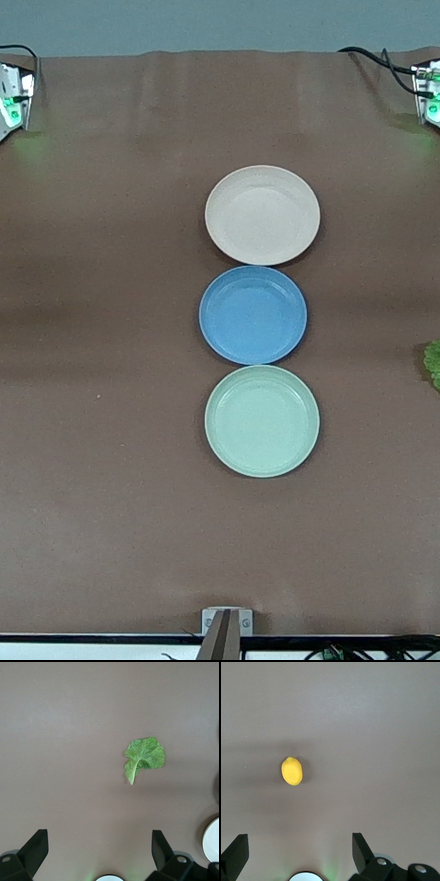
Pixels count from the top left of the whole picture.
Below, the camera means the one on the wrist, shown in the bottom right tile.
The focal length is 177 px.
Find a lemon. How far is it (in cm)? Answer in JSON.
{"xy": [292, 771], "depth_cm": 52.3}
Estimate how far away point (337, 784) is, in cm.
58.8
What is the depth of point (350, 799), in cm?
60.2
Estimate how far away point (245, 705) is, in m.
0.523
